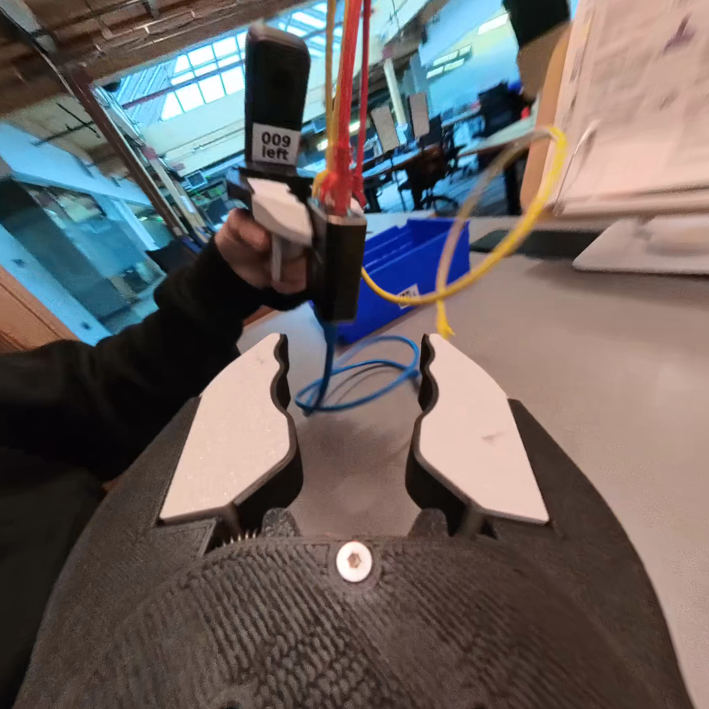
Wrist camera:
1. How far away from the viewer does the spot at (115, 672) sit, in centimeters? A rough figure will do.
roughly 4 cm
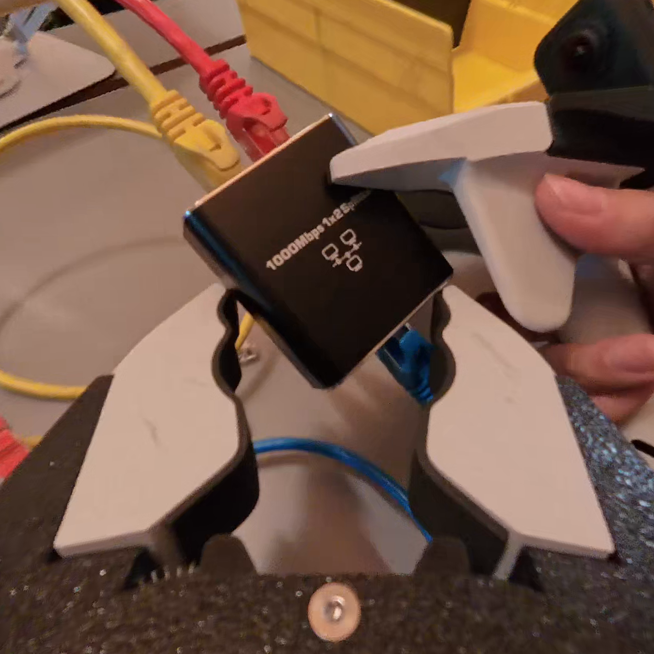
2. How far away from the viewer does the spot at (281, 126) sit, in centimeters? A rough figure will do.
roughly 12 cm
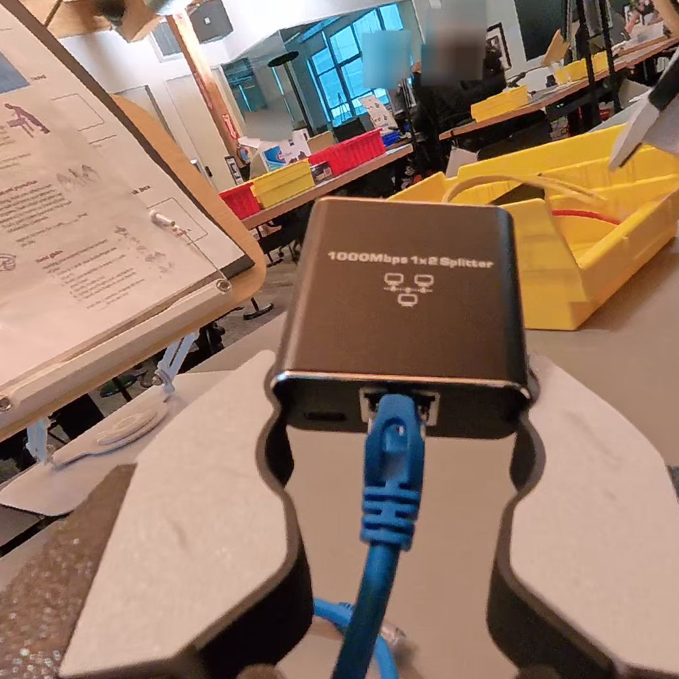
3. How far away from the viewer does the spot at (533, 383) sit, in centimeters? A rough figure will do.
roughly 11 cm
